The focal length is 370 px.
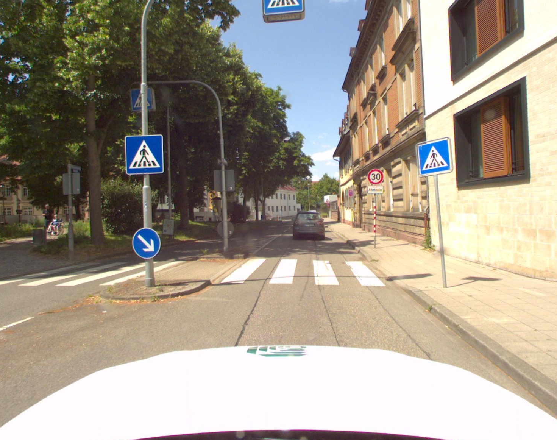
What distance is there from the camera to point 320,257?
41.7 ft

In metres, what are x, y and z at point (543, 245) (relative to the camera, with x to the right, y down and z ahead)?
(5.17, 0.49, 7.32)

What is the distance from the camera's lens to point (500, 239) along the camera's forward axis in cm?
871

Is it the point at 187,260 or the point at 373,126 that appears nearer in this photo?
the point at 187,260

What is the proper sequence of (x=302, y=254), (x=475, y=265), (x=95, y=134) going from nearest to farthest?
(x=475, y=265) < (x=302, y=254) < (x=95, y=134)

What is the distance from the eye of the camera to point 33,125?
13877 millimetres

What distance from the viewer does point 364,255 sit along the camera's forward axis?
12.7m

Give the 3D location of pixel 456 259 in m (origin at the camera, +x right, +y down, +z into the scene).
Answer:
(5.09, 1.10, 10.70)

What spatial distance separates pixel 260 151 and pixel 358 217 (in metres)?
10.7

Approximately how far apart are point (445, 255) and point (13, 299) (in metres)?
11.2

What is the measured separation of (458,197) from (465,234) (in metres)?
1.06

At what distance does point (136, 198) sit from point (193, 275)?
14.1 metres

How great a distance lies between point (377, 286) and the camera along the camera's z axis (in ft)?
25.2

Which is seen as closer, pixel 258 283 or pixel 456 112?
pixel 258 283

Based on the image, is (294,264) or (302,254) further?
(302,254)

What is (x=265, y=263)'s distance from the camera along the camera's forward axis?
36.2 ft

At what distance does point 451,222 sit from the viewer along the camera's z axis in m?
11.1

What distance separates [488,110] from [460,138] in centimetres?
135

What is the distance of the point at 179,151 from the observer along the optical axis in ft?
78.7

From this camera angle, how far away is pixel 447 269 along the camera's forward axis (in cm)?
923

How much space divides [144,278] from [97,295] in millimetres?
2001

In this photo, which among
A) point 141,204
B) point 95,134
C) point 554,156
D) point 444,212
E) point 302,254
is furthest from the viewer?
point 141,204

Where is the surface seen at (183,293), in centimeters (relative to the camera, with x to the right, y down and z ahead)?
(-181, 137, 698)
